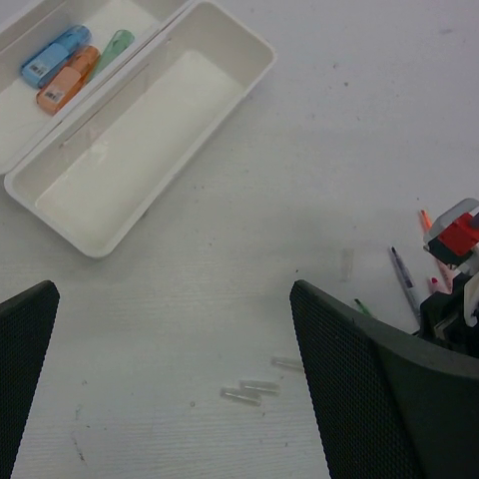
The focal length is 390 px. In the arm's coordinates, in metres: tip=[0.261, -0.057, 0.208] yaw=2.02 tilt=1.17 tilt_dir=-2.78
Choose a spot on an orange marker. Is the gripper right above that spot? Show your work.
Orange marker: pixel (63, 87)
Going straight down, the gripper lands at: (131, 343)
Gap right in the picture ≈ -0.076 m
Gap up in the picture ≈ 0.229 m
Picture right, in the arm's axes = (cos(yaw), sin(yaw)) = (cos(2.02), sin(2.02)) = (-0.434, 0.901)
Picture up, in the arm's axes = (-sin(yaw), cos(yaw)) = (-0.901, -0.434)
Move = gap right · picture right + gap up · picture up = -0.076 · (-0.434, 0.901) + 0.229 · (-0.901, -0.434) = (-0.173, -0.168) m
Goal = tip + move = (0.261, -0.057) + (-0.173, -0.168) = (0.088, -0.225) m
Length of the move = √((-0.173)² + (-0.168)²) = 0.241 m
Lined up (within 0.02 m)? 0.241 ≥ 0.02, so no
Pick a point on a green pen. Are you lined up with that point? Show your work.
Green pen: pixel (119, 37)
Going straight down, the gripper lands at: (131, 343)
Gap right in the picture ≈ -0.029 m
Gap up in the picture ≈ 0.302 m
Picture right, in the arm's axes = (cos(yaw), sin(yaw)) = (cos(2.02), sin(2.02)) = (-0.434, 0.901)
Picture up, in the arm's axes = (-sin(yaw), cos(yaw)) = (-0.901, -0.434)
Move = gap right · picture right + gap up · picture up = -0.029 · (-0.434, 0.901) + 0.302 · (-0.901, -0.434) = (-0.260, -0.157) m
Goal = tip + move = (0.261, -0.057) + (-0.260, -0.157) = (0.001, -0.214) m
Length of the move = √((-0.260)² + (-0.157)²) = 0.304 m
Lined up (within 0.02 m)? 0.304 ≥ 0.02, so no
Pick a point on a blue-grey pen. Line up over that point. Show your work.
Blue-grey pen: pixel (405, 278)
Going straight down, the gripper lands at: (131, 343)
Gap right in the picture ≈ 0.282 m
Gap up in the picture ≈ 0.067 m
Picture right, in the arm's axes = (cos(yaw), sin(yaw)) = (cos(2.02), sin(2.02)) = (-0.434, 0.901)
Picture up, in the arm's axes = (-sin(yaw), cos(yaw)) = (-0.901, -0.434)
Move = gap right · picture right + gap up · picture up = 0.282 · (-0.434, 0.901) + 0.067 · (-0.901, -0.434) = (-0.183, 0.225) m
Goal = tip + move = (0.261, -0.057) + (-0.183, 0.225) = (0.078, 0.168) m
Length of the move = √((-0.183)² + 0.225²) = 0.290 m
Already lined up (within 0.02 m)? 0.290 ≥ 0.02, so no
